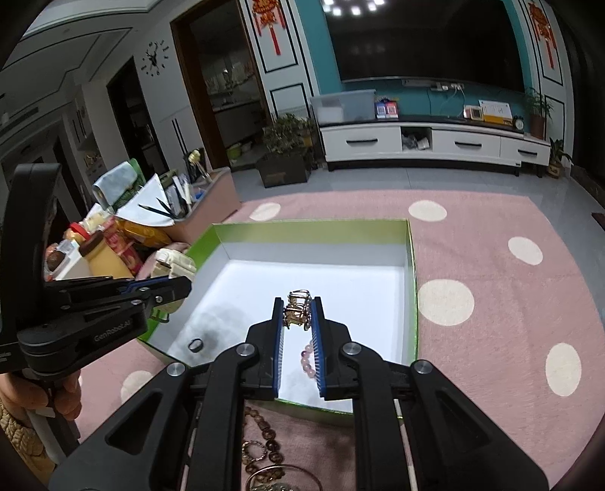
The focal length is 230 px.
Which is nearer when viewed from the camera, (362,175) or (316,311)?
(316,311)

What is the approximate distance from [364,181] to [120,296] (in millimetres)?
1641

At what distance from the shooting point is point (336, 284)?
287 mm

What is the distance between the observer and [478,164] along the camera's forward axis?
1.336 meters

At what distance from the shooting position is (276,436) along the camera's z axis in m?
0.154

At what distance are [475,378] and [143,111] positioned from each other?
4.796 metres

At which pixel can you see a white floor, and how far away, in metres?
[359, 302], 0.256 metres

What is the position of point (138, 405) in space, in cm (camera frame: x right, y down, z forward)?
(-4.6, 4.6, 4.3)

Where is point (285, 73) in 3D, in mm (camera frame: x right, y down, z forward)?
(-120, -1501, 1619)

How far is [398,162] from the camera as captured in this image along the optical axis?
159.7 centimetres

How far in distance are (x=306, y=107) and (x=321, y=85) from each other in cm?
25.1

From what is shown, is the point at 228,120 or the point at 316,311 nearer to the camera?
the point at 316,311

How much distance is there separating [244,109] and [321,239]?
11.868 feet

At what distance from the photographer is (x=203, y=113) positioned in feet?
7.224

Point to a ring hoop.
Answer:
(265,453)

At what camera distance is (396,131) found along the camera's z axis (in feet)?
4.679

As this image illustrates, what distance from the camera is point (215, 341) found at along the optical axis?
9.88 inches

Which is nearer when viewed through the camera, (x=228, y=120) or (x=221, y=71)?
(x=228, y=120)

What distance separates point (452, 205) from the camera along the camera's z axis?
14.34 inches

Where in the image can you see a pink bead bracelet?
[307, 359]

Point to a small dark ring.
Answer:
(195,345)
